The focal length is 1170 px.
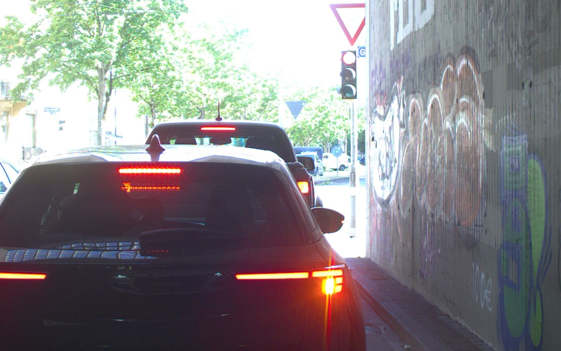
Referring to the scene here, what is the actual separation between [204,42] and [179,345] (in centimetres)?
6439

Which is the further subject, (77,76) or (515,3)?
(77,76)

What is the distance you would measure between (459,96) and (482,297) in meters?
1.86

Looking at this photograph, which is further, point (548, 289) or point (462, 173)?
point (462, 173)

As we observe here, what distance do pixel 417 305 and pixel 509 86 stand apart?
3.49 metres

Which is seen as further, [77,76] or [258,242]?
[77,76]

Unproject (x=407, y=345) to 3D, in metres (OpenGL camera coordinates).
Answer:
(1.02, -1.36, -9.48)

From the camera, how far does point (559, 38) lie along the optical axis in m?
6.91

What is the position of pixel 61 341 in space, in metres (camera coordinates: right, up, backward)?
(-0.80, -0.60, -4.27)

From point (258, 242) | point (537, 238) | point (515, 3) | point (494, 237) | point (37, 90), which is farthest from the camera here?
point (37, 90)

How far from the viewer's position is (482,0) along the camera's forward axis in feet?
29.7

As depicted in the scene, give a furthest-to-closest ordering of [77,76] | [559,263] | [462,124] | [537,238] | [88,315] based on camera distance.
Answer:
[77,76] → [462,124] → [537,238] → [559,263] → [88,315]

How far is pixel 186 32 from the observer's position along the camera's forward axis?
67.2 m

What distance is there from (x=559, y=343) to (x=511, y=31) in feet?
7.47

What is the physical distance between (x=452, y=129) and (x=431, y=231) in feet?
4.85

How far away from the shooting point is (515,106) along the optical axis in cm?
794

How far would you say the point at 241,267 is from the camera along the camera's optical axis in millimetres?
4349

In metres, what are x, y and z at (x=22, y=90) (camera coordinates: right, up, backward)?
(-12.93, 4.24, -58.59)

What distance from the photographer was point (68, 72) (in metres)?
59.8

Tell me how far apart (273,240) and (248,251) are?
110 millimetres

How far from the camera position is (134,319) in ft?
14.1

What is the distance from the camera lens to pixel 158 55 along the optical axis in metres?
59.9

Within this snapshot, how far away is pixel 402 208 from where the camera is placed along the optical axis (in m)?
13.4
